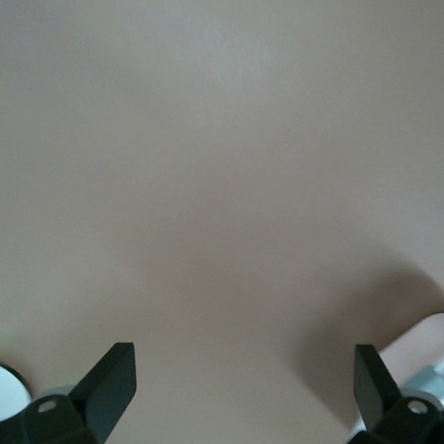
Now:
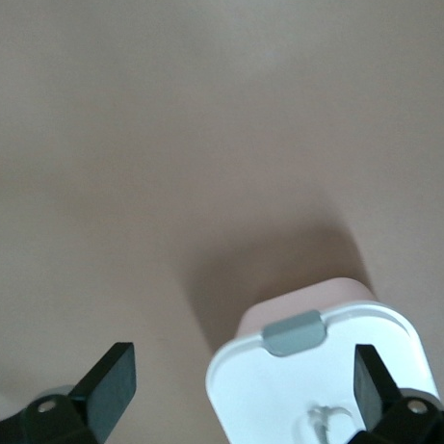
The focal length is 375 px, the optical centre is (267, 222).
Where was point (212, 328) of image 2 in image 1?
[331, 399]
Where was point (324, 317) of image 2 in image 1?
[438, 369]
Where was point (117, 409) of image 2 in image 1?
on the gripper
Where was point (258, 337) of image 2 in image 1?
hidden
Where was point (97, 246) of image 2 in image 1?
[208, 361]
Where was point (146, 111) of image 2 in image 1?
[210, 236]
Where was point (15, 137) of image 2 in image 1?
[113, 296]
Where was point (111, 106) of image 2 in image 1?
[180, 244]
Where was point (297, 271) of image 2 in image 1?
[388, 322]
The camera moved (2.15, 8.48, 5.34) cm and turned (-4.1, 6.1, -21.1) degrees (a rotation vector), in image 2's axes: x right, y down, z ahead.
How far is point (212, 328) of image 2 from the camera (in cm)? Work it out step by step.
Same point in image 1: (331, 399)
Lens distortion: small
With the camera's turn undone = (331, 399) rotated by (4.1, -6.1, 21.1) degrees = (229, 371)
Parallax in y = 371 - 328 = 43 px
Pixels from centre = 371 - 222 = 149 px
Depth = (focal length * move down - pixels from centre * move ahead) / parallax = (375 * 8.48 - 149 * 5.34) / 43 = (3180 - 795.66) / 43 = 2384.34 / 43 = 55.4 cm
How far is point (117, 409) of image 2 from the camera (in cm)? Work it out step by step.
Same point in image 1: it moves with the camera, so can't triangulate
Depth by eye: about 13.4 cm
